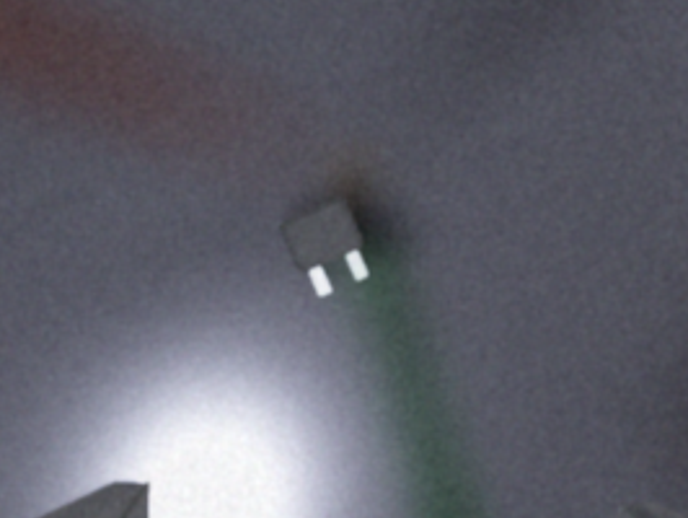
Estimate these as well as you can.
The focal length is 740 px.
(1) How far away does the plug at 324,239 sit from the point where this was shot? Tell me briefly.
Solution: The distance between the lens and the plug at 324,239 is 39.7 cm.
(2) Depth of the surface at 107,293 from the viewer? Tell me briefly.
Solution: The camera is separated from the surface at 107,293 by 42.5 cm.
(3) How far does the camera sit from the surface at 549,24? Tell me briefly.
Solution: In camera coordinates, the surface at 549,24 has a depth of 40.5 cm.
